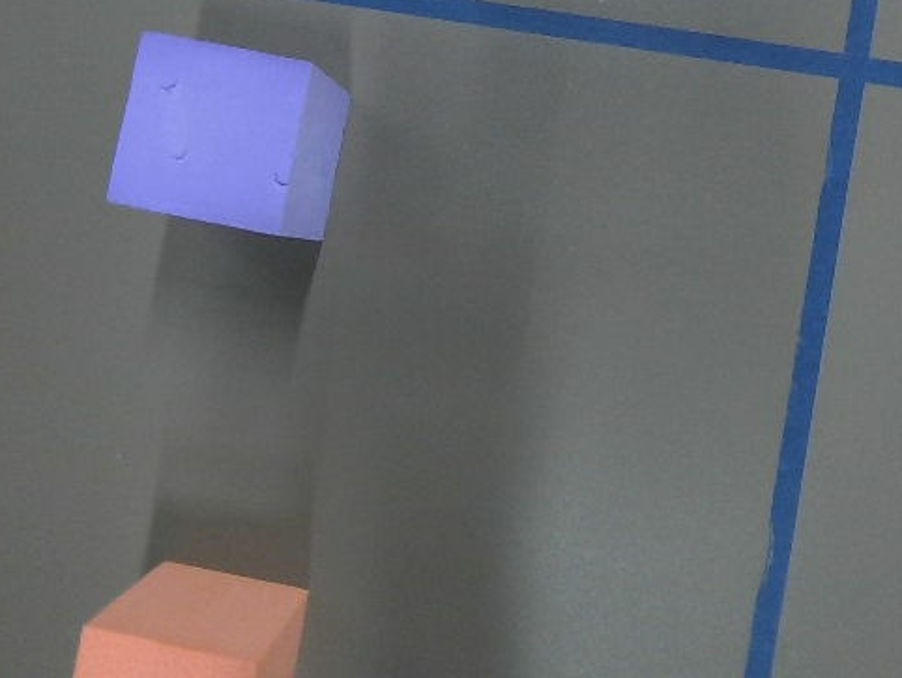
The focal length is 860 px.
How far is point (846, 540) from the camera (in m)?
0.333
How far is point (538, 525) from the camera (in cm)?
33.9
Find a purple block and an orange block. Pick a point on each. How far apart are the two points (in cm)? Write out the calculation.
Purple block: pixel (231, 133), depth ~ 29.1 cm
Orange block: pixel (184, 622), depth ~ 30.0 cm
Gap across the image ~ 17.0 cm
Depth gap = 30.0 - 29.1 = 0.9 cm
Total distance = sqrt(gap across the image**2 + depth gap**2) = sqrt(17.0**2 + 0.9**2) = 17.0 cm
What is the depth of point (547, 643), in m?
0.337
